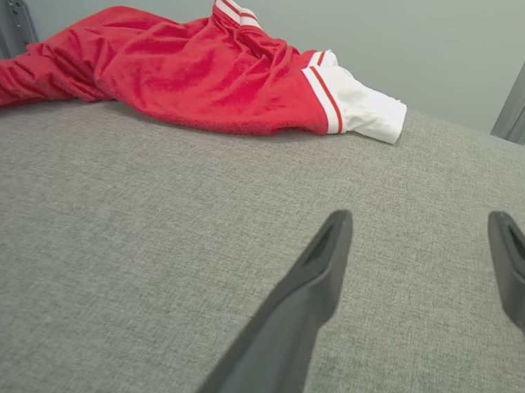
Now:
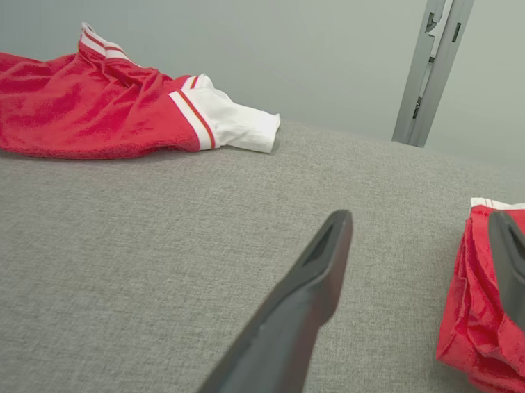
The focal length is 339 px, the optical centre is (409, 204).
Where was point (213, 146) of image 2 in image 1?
[340, 131]
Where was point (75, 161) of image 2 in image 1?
[207, 133]
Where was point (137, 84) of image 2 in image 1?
[268, 55]
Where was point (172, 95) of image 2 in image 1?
[305, 72]
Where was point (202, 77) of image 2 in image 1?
[328, 53]
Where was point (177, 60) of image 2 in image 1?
[291, 30]
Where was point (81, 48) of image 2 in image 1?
[215, 12]
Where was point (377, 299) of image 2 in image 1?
[522, 344]
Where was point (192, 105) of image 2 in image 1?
[324, 85]
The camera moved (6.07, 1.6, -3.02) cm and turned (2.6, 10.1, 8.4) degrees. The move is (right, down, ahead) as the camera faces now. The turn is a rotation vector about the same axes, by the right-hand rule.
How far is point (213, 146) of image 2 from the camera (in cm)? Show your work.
Match in image 1: (340, 131)
Lens distortion: small
Corrected for the turn = (340, 131) rotated by (-2.6, -10.1, -8.4) degrees = (266, 159)
Parallax in x = 266 − 213 = 53 px
Pixels from centre = 266 − 409 = -143 px
Depth = (focal length × move right − pixels from centre × move ahead) ÷ parallax = (339 × 6.07 − (-143) × (-3.02)) ÷ 53 = (2057.73 − 431.86) ÷ 53 = 1625.87 ÷ 53 = 30.7 cm
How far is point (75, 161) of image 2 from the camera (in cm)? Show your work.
Match in image 1: (207, 133)
Lens distortion: too large to triangulate
Depth ≈ 24.4 cm
